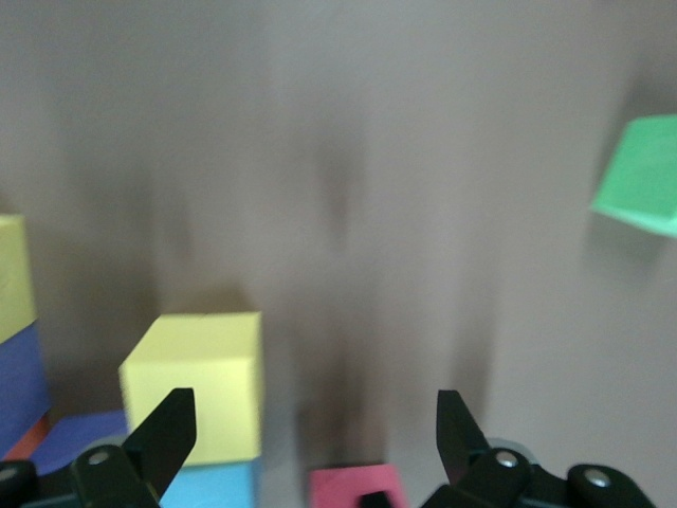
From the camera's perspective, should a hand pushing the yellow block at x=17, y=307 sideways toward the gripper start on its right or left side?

Left.

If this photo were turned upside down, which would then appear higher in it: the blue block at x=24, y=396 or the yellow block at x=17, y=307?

The blue block.

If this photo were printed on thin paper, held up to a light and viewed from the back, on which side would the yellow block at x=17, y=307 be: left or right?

Right.

